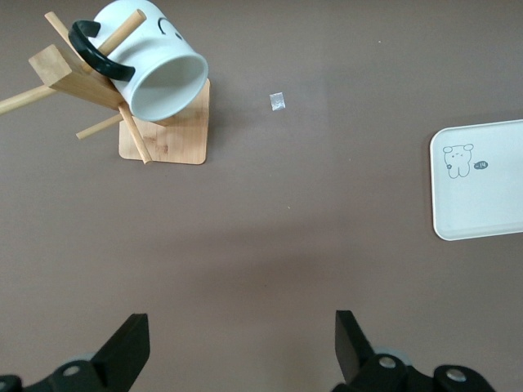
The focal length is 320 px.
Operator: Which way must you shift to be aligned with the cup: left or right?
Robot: left
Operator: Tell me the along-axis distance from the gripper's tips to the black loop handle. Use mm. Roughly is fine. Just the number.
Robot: 116
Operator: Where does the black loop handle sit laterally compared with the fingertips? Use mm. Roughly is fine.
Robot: left 142
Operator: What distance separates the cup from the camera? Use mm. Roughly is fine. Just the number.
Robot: 291
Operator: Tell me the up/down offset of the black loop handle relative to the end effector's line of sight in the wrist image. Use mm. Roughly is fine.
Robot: up 196
